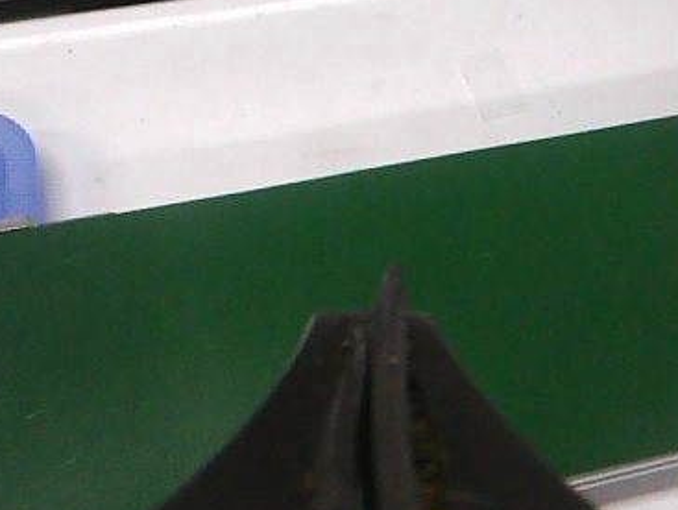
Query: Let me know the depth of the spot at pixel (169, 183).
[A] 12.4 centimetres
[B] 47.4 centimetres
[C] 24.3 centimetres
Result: B
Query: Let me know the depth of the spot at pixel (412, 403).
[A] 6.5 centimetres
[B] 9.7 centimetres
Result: B
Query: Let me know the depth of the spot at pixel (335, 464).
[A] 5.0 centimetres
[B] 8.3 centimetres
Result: B
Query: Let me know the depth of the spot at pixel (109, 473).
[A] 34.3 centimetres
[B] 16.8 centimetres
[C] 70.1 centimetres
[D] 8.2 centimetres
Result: A
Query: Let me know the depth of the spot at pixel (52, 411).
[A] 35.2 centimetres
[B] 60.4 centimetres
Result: A
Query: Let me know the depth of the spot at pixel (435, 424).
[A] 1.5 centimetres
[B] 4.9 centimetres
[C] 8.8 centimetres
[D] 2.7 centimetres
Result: C
